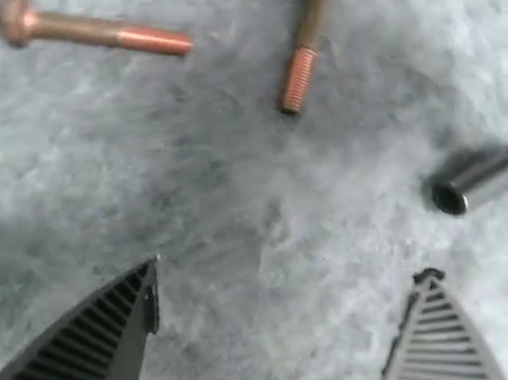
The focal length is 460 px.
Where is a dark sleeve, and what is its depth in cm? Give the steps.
Pixel: (471, 180)
Edge pixels: (467, 165), (485, 201)
Apparent span = sqrt((485 - 467)^2 + (201 - 165)^2) = 40 px
Real span ≈ 1.7 cm
Depth = focal length * real span / apparent span = 460 * 1.7 / 40 = 19.6 cm
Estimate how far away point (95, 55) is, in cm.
18.9
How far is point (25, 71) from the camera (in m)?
0.183
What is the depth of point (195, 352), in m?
0.177
